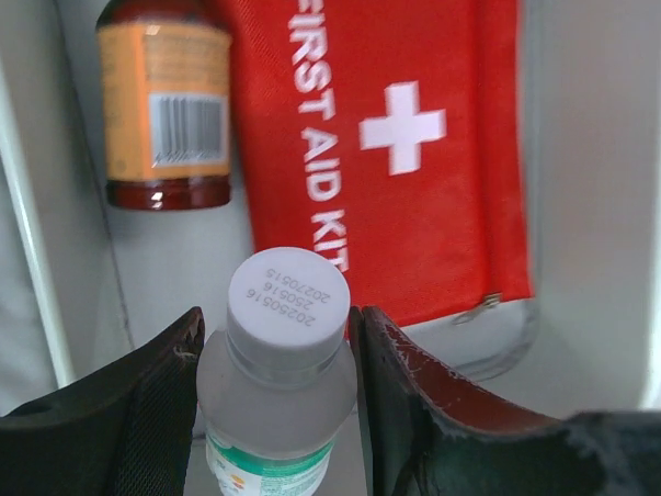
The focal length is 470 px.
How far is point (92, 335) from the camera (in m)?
0.155
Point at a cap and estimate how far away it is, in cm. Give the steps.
Location: (288, 288)
Opposite edges: (286, 371), (291, 247)
Size in pixels = sqrt((291 - 286)**2 + (371 - 247)**2) = 124 px
Actual size ~ 3.0 cm
Distance = focal length * actual size / size in pixels = 470 * 3.0 / 124 = 11.4 cm
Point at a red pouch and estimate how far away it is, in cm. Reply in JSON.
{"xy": [376, 51], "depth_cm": 18.5}
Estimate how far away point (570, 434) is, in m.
0.036
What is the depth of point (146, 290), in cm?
20.1
